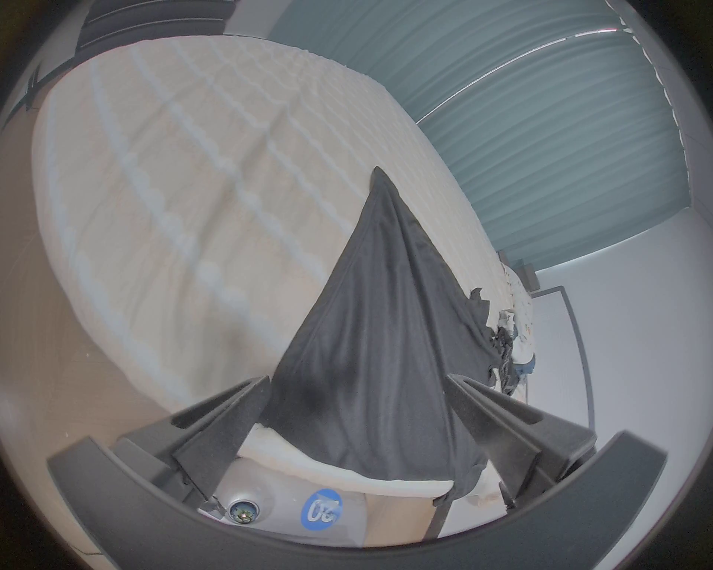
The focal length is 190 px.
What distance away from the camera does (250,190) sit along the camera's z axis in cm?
16.3

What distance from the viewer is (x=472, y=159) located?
1.144 metres

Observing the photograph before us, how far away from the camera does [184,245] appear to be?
11.2cm

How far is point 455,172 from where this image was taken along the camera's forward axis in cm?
126.9

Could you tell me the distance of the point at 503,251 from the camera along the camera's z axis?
5.105 feet

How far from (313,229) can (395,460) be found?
0.923ft

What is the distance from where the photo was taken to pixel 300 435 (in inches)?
4.96

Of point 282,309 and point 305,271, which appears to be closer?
point 282,309

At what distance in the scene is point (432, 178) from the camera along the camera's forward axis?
0.632 metres

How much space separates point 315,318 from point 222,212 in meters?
0.124

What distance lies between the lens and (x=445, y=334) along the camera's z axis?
322 millimetres

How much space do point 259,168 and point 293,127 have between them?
11.8 cm

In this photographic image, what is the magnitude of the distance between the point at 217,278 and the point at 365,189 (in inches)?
10.12

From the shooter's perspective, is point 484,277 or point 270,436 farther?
point 484,277

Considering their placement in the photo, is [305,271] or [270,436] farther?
[305,271]

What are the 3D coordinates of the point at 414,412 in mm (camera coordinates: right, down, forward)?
(76, 164, 216)

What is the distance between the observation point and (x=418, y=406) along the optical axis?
0.733 feet

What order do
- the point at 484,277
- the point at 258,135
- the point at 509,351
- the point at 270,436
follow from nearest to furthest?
1. the point at 270,436
2. the point at 258,135
3. the point at 509,351
4. the point at 484,277

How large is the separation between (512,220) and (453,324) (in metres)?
1.619

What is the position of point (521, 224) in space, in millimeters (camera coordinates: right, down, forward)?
(1425, -524, 1298)

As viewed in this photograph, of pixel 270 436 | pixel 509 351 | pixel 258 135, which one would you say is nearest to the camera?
pixel 270 436

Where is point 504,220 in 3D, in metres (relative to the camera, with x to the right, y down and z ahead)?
(1.273, -0.552, 1.349)
